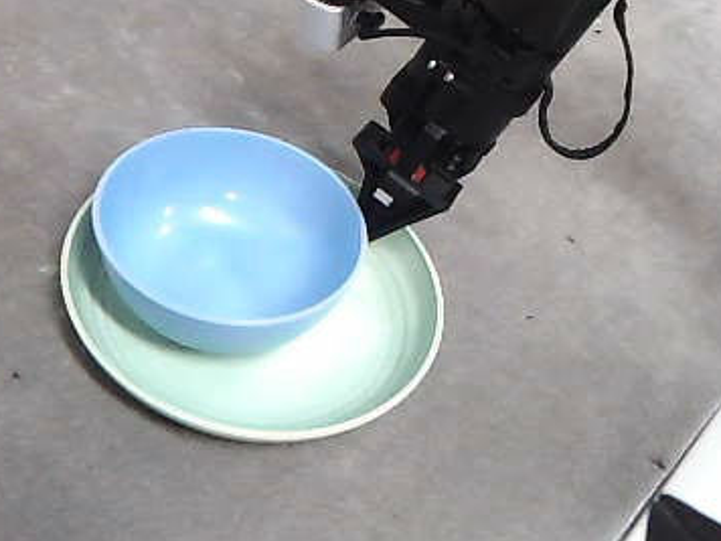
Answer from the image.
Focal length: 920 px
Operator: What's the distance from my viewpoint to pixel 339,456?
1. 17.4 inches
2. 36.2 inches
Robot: 1.
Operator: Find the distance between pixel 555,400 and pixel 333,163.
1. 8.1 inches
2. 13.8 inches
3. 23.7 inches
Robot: 1.
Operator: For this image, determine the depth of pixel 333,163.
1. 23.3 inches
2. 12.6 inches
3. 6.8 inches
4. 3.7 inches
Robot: 1.
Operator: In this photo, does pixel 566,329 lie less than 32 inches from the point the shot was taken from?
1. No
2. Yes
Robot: 2.
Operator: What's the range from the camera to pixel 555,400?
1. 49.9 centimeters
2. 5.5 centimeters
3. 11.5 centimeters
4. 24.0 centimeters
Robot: 1.
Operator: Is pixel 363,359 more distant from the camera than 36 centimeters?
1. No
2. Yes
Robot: 2.
